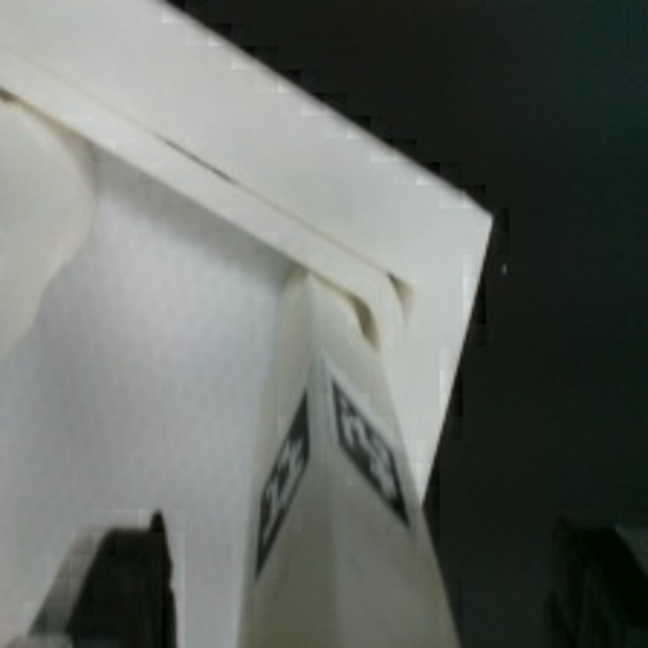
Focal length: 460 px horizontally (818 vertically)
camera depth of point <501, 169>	17.9cm
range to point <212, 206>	14.5cm
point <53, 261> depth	14.5cm
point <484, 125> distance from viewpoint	17.5cm
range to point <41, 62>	13.5cm
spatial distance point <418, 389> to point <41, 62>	13.2cm
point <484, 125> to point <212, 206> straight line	10.3cm
